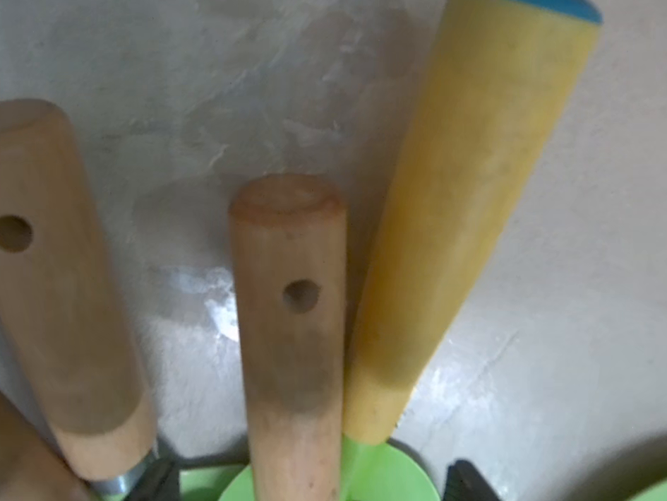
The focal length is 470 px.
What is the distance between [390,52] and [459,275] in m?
0.050

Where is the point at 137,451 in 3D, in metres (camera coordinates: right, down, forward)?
(-0.046, 0.043, 0.113)

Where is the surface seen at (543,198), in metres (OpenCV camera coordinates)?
(0.054, -0.013, 0.121)

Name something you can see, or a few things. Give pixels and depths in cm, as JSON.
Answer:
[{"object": "ungripped wooden-handled green shovel", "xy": [289, 359], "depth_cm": 9.4}]

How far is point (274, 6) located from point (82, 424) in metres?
0.094

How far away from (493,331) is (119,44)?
115 mm

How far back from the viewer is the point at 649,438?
150mm

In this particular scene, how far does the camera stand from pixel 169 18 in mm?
100

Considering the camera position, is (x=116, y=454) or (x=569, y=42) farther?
(x=116, y=454)

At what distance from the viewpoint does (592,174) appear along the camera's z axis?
0.394ft

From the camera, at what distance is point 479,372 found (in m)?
0.137

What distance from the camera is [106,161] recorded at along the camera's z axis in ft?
0.356

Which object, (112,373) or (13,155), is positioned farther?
(112,373)

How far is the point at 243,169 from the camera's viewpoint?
0.112 m

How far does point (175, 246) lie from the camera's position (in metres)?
0.117

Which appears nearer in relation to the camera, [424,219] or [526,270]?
[424,219]

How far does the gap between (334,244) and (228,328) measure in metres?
0.052

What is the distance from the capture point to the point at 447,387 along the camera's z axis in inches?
5.43
